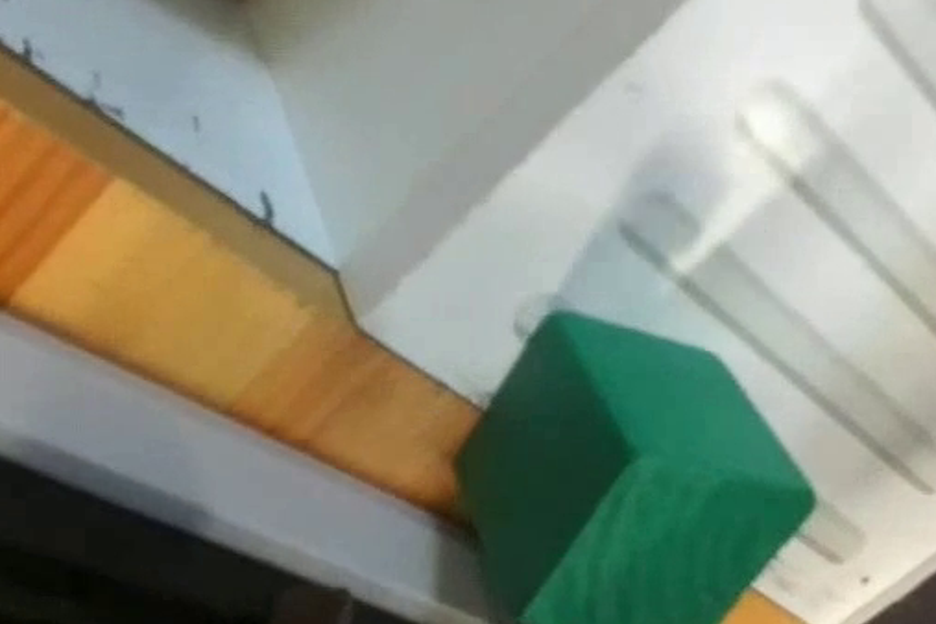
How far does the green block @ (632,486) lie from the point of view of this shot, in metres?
0.152m

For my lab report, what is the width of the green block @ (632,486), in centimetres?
3.9cm

